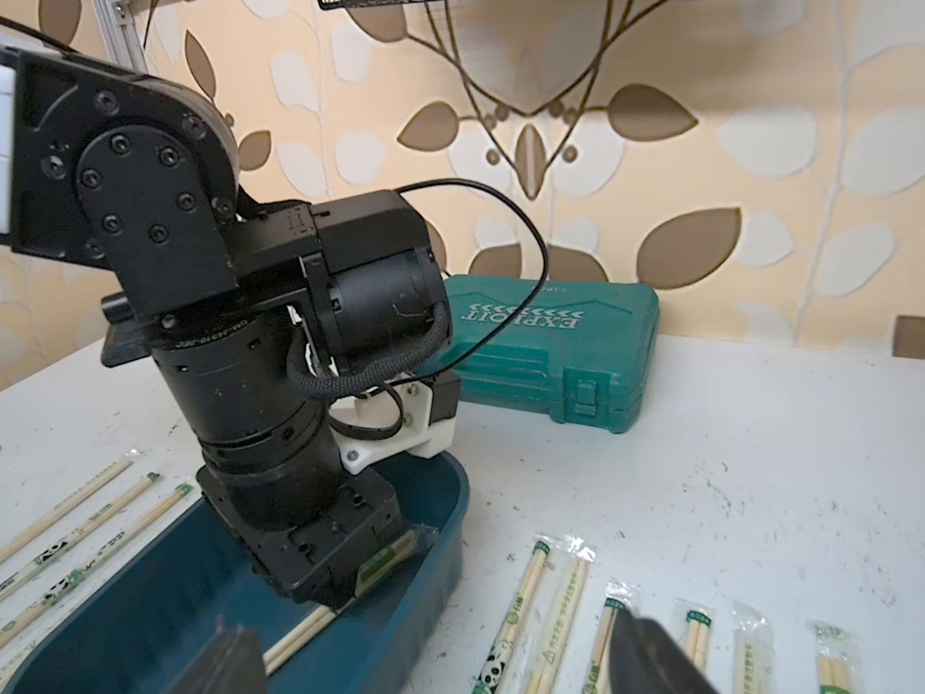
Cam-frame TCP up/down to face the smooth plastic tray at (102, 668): down
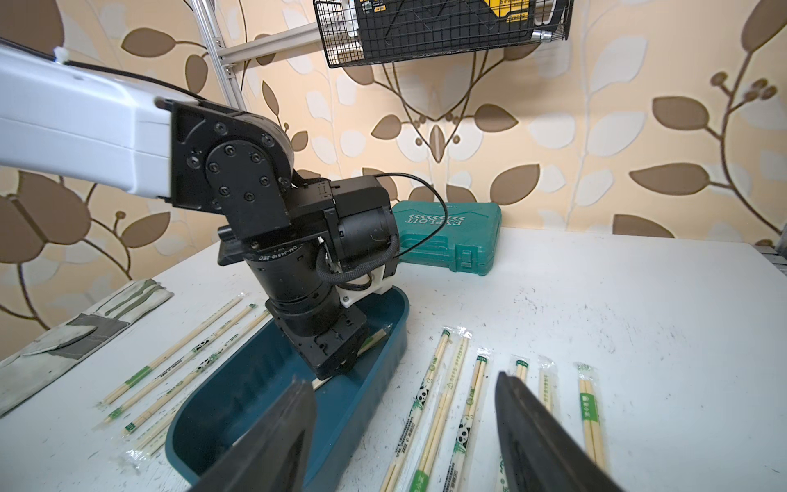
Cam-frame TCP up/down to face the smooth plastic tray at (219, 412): down
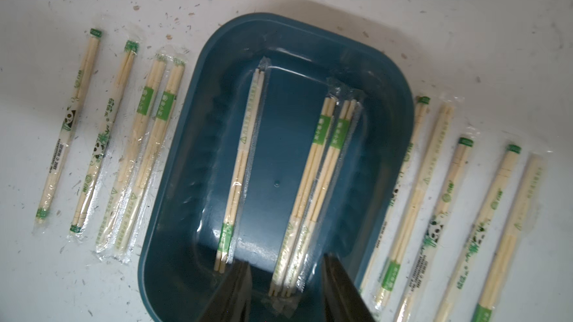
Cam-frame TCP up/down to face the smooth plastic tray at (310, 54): up
